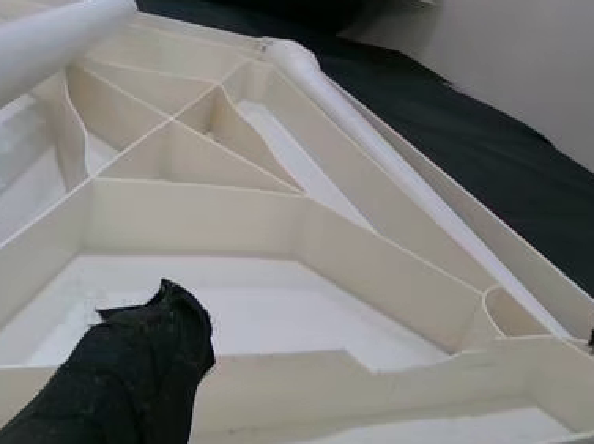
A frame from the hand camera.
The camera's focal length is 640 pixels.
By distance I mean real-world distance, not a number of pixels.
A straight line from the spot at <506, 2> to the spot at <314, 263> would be 69.8 centimeters long.
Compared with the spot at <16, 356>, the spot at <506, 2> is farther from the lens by 66.4 centimeters.
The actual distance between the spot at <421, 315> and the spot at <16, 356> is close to 15.0 centimeters.
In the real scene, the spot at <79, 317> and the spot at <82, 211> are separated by 4.6 centimeters, point to point.
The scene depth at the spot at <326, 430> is 19.6 centimeters.
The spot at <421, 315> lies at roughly 26.1 centimeters from the camera.
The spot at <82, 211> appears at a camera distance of 23.5 centimeters.
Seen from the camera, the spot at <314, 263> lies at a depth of 28.6 centimeters.
